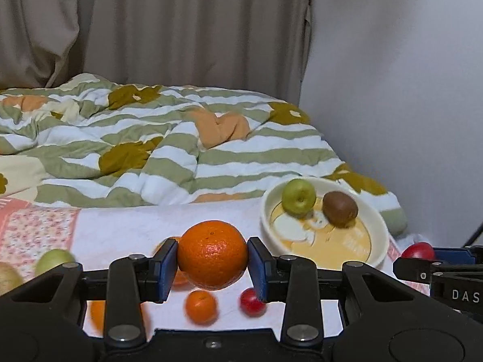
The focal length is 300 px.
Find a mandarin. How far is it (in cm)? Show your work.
Position in the image: (212, 250)
Edges: (212, 220), (212, 289)
Size in pixels = 289 - 220 = 69 px
True size ≈ 3.4 cm
Depth = focal length * true size / size in pixels = 300 * 3.4 / 69 = 14.8 cm
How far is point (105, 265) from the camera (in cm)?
34.3
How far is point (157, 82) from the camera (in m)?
1.465
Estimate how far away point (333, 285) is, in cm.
9.8
